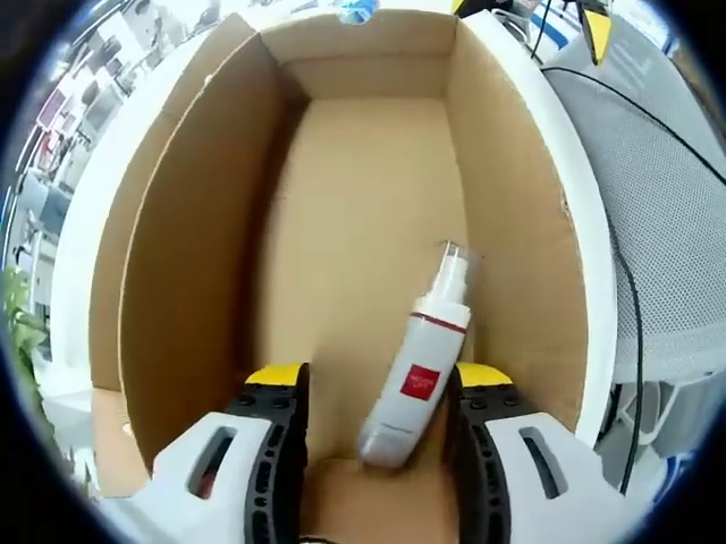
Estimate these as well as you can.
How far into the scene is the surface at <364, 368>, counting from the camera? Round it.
0.13 meters.
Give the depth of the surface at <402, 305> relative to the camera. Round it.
About 0.14 meters from the camera.
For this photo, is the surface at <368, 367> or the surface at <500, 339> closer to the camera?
It looks like the surface at <500, 339> is nearer.
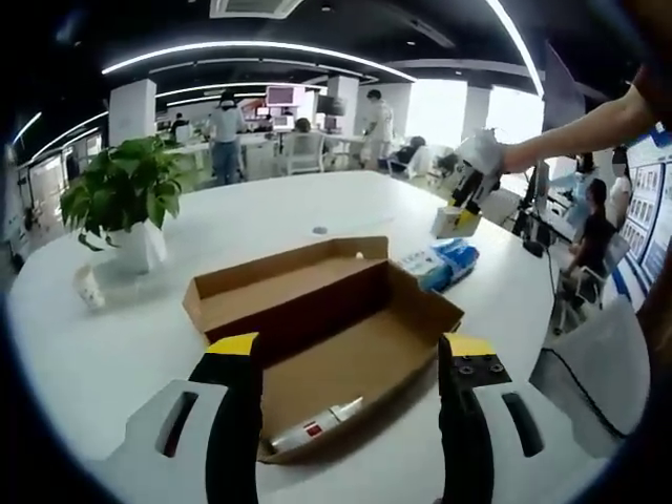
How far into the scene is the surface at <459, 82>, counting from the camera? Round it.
3.71 meters.
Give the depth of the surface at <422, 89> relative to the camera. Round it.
About 4.50 meters from the camera.
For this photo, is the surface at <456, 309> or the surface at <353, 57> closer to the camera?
It looks like the surface at <456, 309> is nearer.
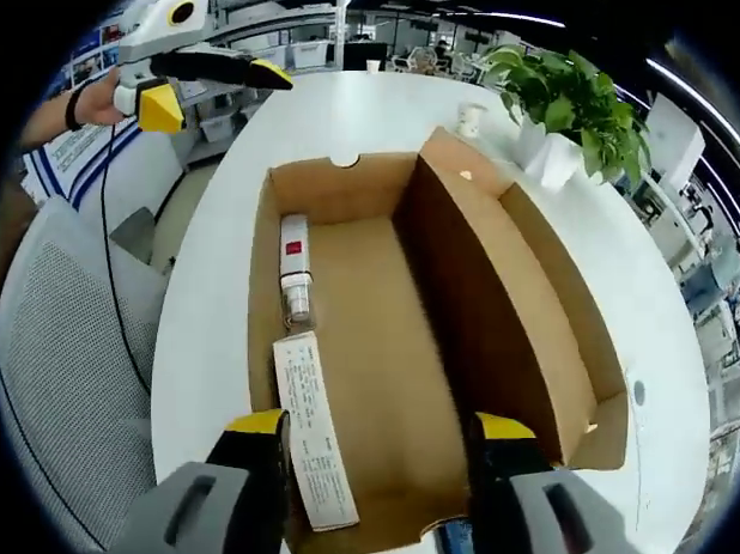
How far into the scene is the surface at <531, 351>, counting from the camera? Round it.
0.12 meters.
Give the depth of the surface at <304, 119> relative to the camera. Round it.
About 0.51 meters from the camera.
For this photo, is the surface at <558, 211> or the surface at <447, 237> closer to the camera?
It looks like the surface at <447, 237> is nearer.
